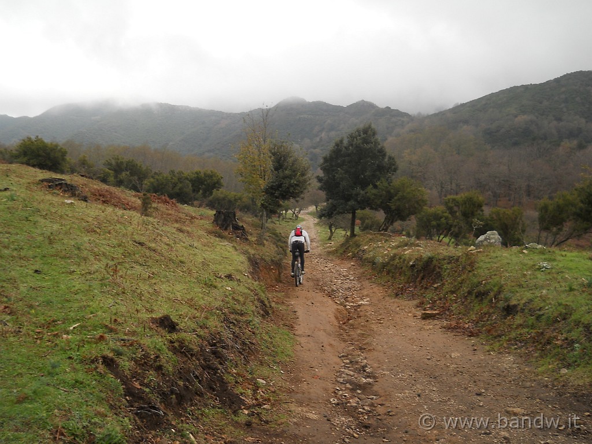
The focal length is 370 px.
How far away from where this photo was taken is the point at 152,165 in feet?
251

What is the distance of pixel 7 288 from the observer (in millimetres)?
4973

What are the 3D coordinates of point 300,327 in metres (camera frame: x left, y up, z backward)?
(-0.13, -2.72, -9.43)

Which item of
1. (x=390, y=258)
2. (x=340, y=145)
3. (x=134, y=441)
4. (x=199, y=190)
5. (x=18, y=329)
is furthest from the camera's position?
(x=199, y=190)

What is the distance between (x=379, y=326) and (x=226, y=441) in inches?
255

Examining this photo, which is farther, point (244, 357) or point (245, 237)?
point (245, 237)

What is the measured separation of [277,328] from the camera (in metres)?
8.66

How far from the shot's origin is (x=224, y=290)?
8.47 meters

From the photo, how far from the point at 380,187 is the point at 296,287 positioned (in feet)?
43.6

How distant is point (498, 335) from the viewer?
7941 millimetres

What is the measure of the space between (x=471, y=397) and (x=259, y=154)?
15.3 metres

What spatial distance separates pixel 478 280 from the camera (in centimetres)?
1009

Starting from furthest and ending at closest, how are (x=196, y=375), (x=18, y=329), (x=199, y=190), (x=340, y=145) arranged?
(x=199, y=190) > (x=340, y=145) > (x=196, y=375) > (x=18, y=329)

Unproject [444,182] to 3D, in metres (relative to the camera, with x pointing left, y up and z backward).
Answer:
(-29.44, 7.72, -72.25)

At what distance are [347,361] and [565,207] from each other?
17.4 m

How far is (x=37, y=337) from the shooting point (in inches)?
165

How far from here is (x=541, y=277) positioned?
887 centimetres

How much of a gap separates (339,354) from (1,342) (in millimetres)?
6226

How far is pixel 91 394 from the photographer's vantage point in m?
3.65

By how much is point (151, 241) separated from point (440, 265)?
9072mm

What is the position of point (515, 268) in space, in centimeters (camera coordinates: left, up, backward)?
(-586, -124, -973)

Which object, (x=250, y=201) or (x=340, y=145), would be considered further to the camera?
(x=250, y=201)

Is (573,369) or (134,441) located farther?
(573,369)
